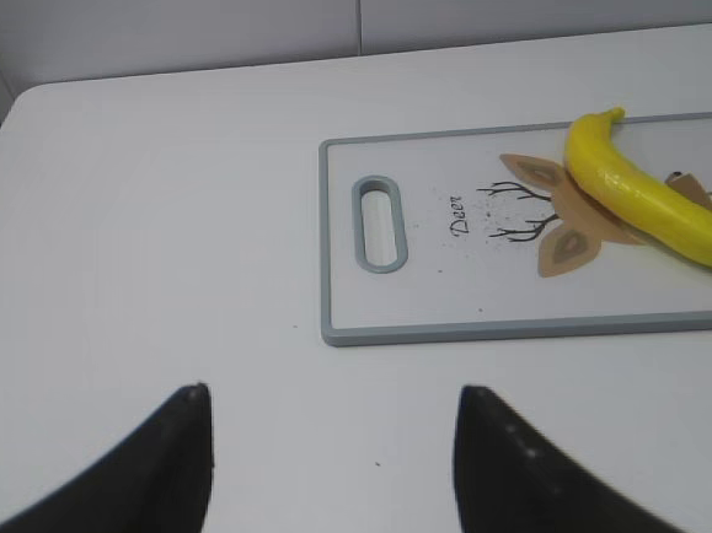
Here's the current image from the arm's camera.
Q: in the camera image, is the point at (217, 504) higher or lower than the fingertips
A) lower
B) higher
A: A
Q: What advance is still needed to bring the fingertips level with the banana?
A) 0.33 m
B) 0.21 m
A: A
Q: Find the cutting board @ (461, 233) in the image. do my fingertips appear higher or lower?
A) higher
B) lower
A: B
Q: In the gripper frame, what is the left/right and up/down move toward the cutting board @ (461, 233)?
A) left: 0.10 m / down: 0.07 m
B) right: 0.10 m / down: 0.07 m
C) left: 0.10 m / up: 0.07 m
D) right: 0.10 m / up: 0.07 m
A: B
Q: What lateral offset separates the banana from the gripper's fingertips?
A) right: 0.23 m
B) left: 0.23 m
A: A
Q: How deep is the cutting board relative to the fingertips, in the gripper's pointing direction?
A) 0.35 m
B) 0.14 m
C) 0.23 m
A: A
